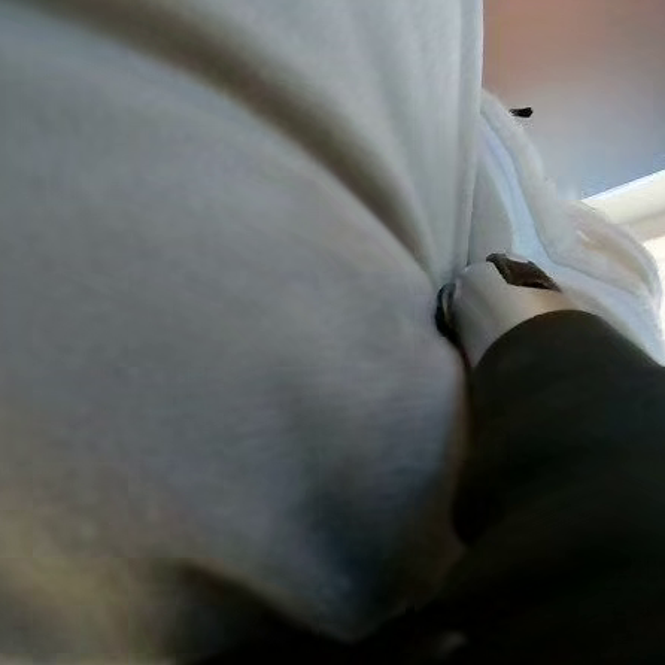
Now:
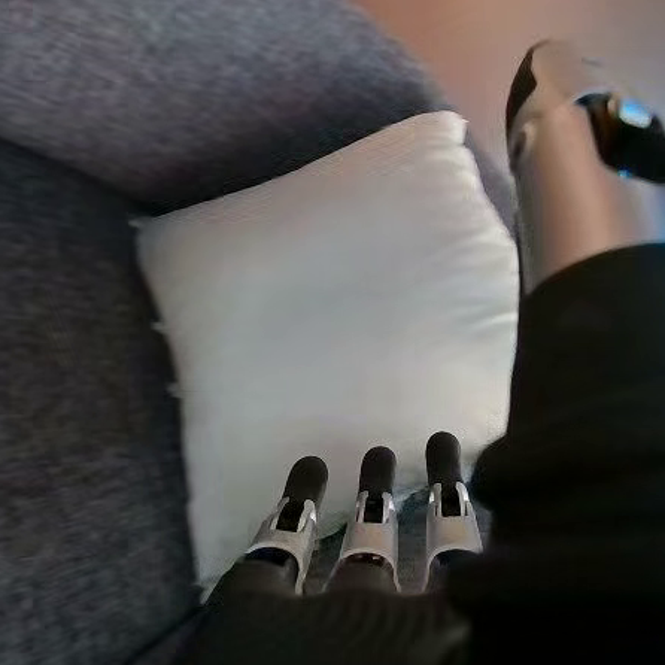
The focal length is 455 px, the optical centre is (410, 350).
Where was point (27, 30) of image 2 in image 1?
out of view
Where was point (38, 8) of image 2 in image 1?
out of view
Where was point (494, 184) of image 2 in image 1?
hidden
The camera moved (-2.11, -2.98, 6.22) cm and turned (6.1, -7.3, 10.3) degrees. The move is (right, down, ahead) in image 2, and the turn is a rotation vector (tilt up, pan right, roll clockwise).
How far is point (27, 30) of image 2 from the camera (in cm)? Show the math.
Same point in image 1: out of view, so can't triangulate
Depth ≈ 36.9 cm
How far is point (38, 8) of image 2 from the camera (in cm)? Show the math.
Same point in image 1: out of view, so can't triangulate
Depth ≈ 36.4 cm
